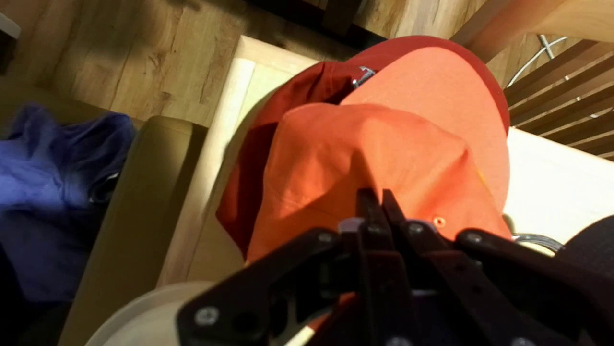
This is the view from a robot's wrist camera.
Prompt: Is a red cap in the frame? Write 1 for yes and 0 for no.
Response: 1

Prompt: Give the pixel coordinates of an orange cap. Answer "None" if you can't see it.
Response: <364, 153>

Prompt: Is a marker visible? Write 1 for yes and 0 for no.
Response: 0

